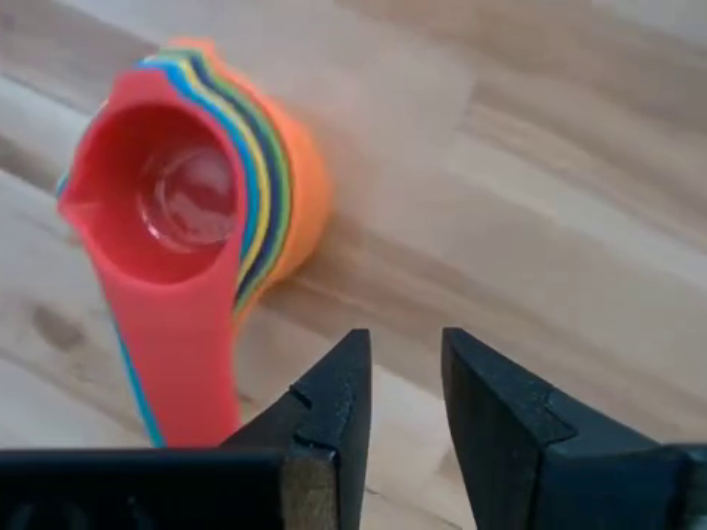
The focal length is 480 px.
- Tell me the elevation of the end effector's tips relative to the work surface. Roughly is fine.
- 9 centimeters
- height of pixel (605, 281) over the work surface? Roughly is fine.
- 0 centimeters
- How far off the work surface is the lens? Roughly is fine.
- 20 centimeters
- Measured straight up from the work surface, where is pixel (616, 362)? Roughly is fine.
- 0 centimeters
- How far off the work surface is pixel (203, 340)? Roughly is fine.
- 7 centimeters
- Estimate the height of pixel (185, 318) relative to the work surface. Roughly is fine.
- 7 centimeters
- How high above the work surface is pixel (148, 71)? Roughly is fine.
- 7 centimeters
